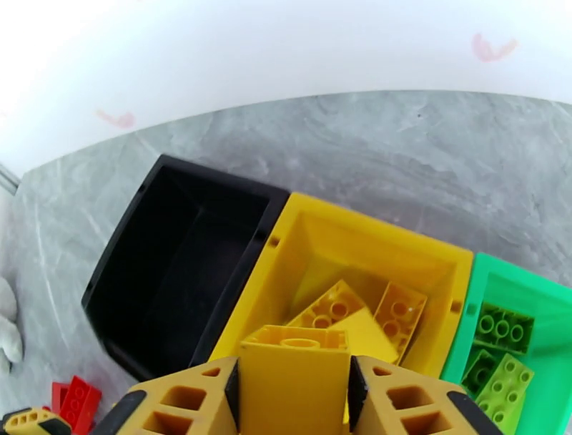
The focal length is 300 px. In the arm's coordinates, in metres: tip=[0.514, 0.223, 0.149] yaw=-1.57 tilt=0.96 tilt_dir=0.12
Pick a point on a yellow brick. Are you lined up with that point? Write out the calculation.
Yellow brick: at (294, 386)
Going straight down, the gripper lands at: (300, 369)
Error right in the picture ≈ 0.001 m
Error up in the picture ≈ -0.005 m
Picture right, in the arm's axes = (cos(yaw), sin(yaw)) = (cos(-1.57), sin(-1.57)) = (0.001, -1.000)
Picture up, in the arm's axes = (-sin(yaw), cos(yaw)) = (1.000, 0.001)
Move = error right × picture right + error up × picture up = 0.001 × (0.001, -1.000) + (-0.005) × (1.000, 0.001) = (-0.005, -0.001) m
New position = tip + move = (0.514, 0.223) + (-0.005, -0.001) = (0.509, 0.222) m
Length of the move = √((-0.005)² + (-0.001)²) = 0.005 m
Lined up (within 0.02 m)? 0.005 < 0.02, so yes
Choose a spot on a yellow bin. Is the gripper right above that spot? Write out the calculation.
Yellow bin: at (372, 236)
Going straight down, the gripper lands at: (300, 369)
Error right in the picture ≈ 0.034 m
Error up in the picture ≈ 0.072 m
Picture right, in the arm's axes = (cos(yaw), sin(yaw)) = (cos(-1.57), sin(-1.57)) = (0.001, -1.000)
Picture up, in the arm's axes = (-sin(yaw), cos(yaw)) = (1.000, 0.001)
Move = error right × picture right + error up × picture up = 0.034 × (0.001, -1.000) + 0.072 × (1.000, 0.001) = (0.072, -0.034) m
New position = tip + move = (0.514, 0.223) + (0.072, -0.034) = (0.586, 0.189) m
Length of the move = √(0.072² + (-0.034)²) = 0.080 m
Lined up (within 0.02 m)? 0.080 ≥ 0.02, so no
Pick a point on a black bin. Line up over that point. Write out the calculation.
Black bin: at (178, 250)
Going straight down, the gripper lands at: (300, 369)
Error right in the picture ≈ -0.136 m
Error up in the picture ≈ 0.101 m
Picture right, in the arm's axes = (cos(yaw), sin(yaw)) = (cos(-1.57), sin(-1.57)) = (0.001, -1.000)
Picture up, in the arm's axes = (-sin(yaw), cos(yaw)) = (1.000, 0.001)
Move = error right × picture right + error up × picture up = -0.136 × (0.001, -1.000) + 0.101 × (1.000, 0.001) = (0.101, 0.136) m
New position = tip + move = (0.514, 0.223) + (0.101, 0.136) = (0.615, 0.359) m
Length of the move = √(0.101² + 0.136²) = 0.169 m
Lined up before moving (within 0.02 m)? 0.169 ≥ 0.02, so no
